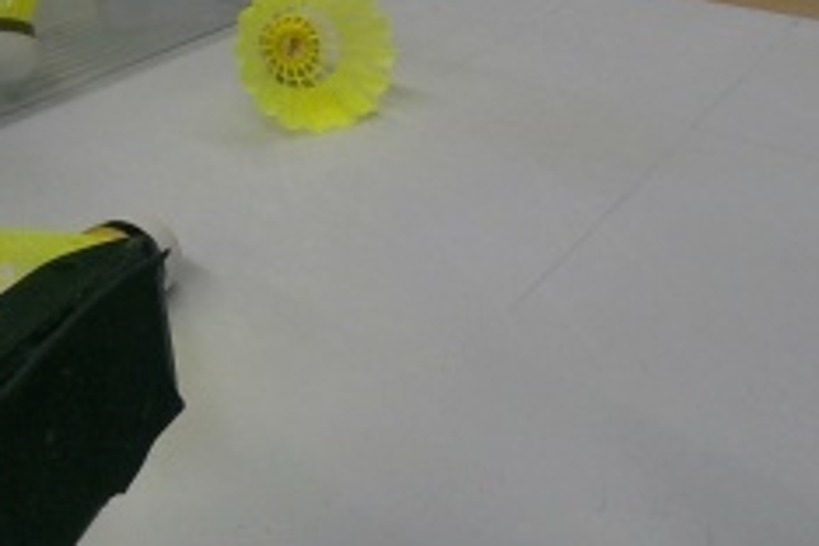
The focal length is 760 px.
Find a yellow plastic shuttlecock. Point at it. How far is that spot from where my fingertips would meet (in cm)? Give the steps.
Where the fingertips would meet: at (534, 285), depth ≈ 11.2 cm
Yellow plastic shuttlecock: at (313, 47), depth ≈ 32.8 cm
Forward = object depth - fingertip depth = 32.8 - 11.2 = 21.6 cm
Right of the fingertips ≈ -7.8 cm
Down from the fingertips ≈ -9.0 cm
Straight-line distance = √(forward² + right² + down²) = √(21.6² + (-7.8)² + (-9.0)²) = 24.7 cm
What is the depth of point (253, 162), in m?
0.295
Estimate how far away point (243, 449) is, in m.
0.182
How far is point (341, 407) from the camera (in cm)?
19.3
